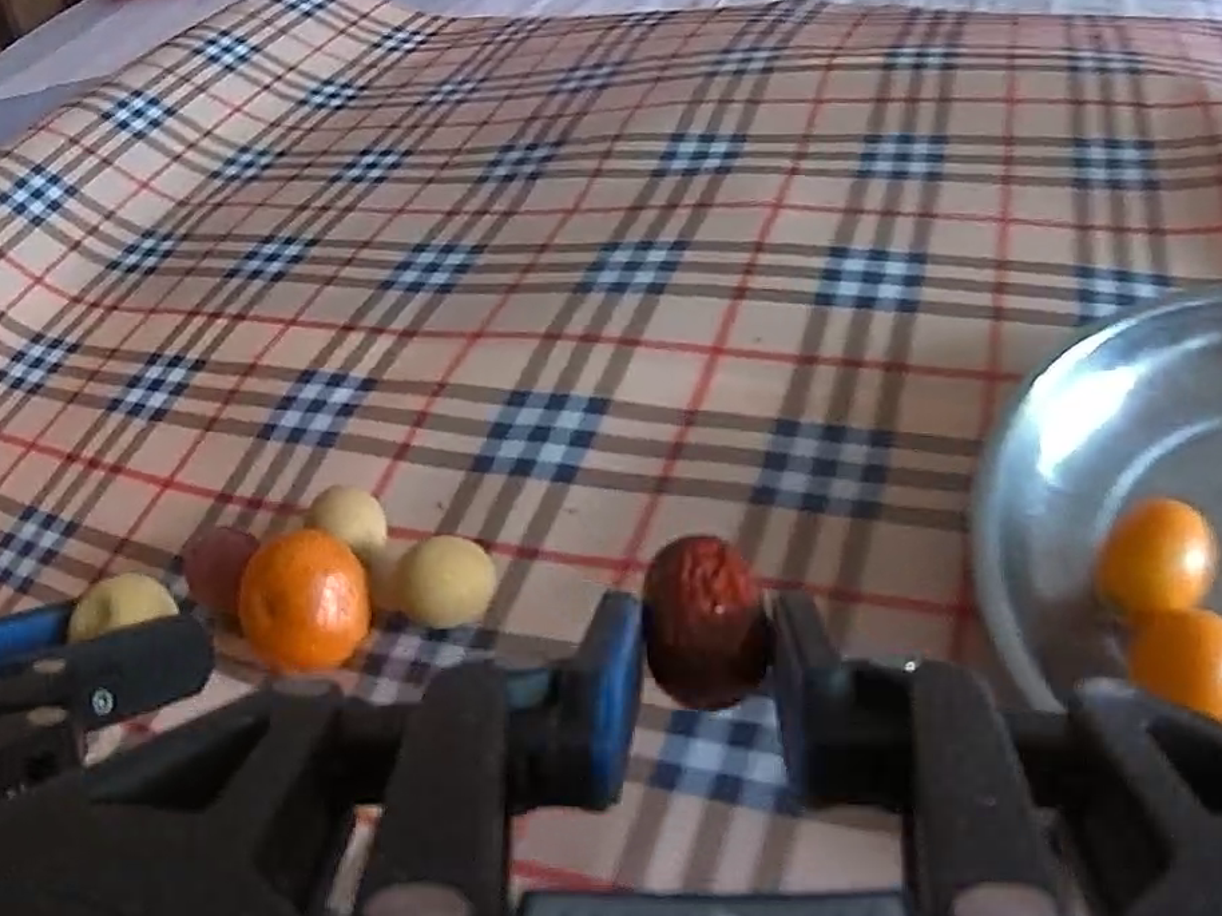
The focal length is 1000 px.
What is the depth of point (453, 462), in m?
0.341
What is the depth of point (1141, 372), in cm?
30.5
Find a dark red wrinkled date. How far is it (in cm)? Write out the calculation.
Position in the image: (707, 627)
Opposite edges: (707, 536), (707, 709)
Size in the image = 709 - 536 = 173 px
Actual size: about 2.5 cm
Distance = focal length * actual size / size in the image = 1000 * 2.5 / 173 = 14.5 cm
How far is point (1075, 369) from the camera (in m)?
0.300
